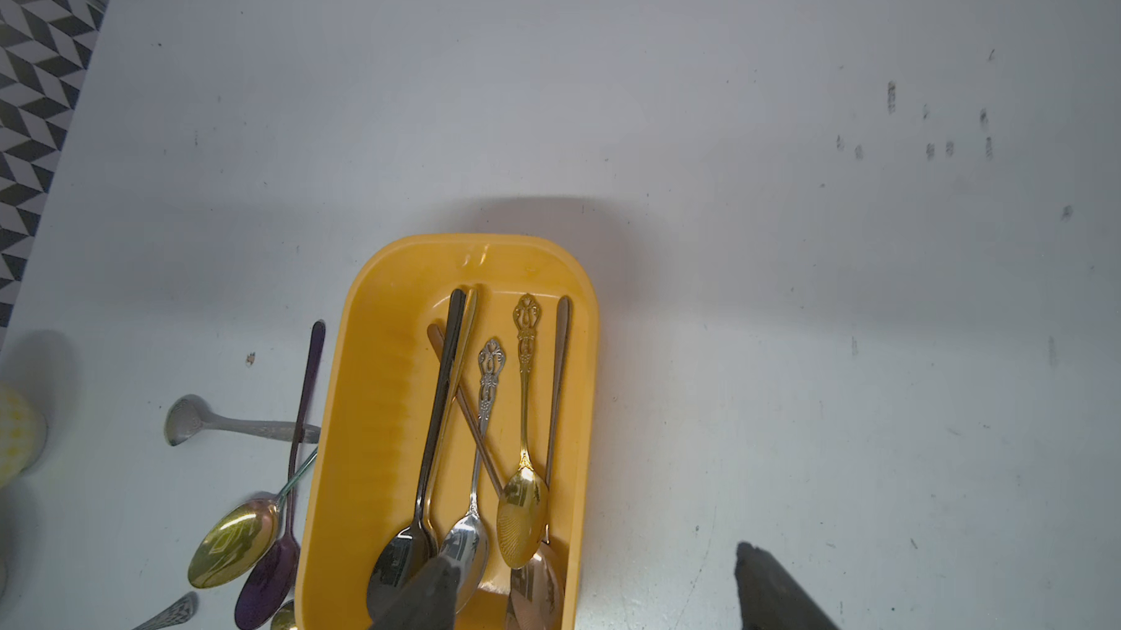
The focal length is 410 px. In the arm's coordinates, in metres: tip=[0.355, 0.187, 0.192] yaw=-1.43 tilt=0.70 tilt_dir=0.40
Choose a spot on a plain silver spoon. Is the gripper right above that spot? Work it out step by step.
Plain silver spoon: pixel (191, 417)
Spot straight below the gripper: (627, 477)
Offset right in the image ~ -0.363 m
Offset up in the image ~ 0.035 m
Image right, in the arm's axes = (cos(yaw), sin(yaw)) = (cos(-1.43), sin(-1.43)) = (0.140, -0.990)
Image up, in the arm's axes = (-sin(yaw), cos(yaw)) = (0.990, 0.140)
Move = offset right * image right + offset up * image up = -0.363 * (0.140, -0.990) + 0.035 * (0.990, 0.140) = (-0.016, 0.364) m
Goal = tip + move = (0.355, 0.187) + (-0.016, 0.364) = (0.339, 0.551) m
Distance to move = sqrt((-0.016)**2 + 0.364**2) = 0.364 m
Lined up (within 0.02 m)? 0.364 >= 0.02, so no
